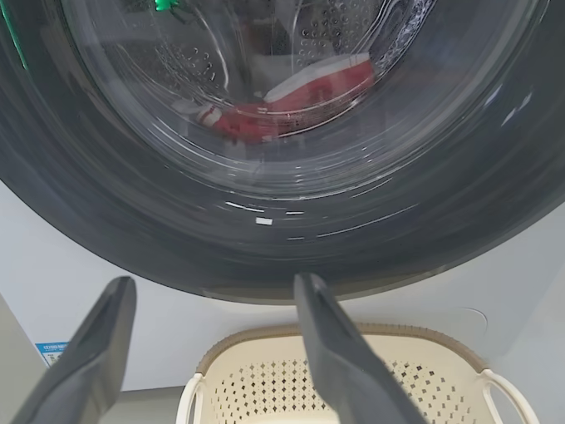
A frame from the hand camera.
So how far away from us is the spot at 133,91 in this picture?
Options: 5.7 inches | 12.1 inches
12.1 inches
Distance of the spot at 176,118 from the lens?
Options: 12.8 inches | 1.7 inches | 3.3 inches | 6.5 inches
12.8 inches
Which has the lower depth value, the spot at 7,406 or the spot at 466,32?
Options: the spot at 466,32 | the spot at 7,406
the spot at 466,32
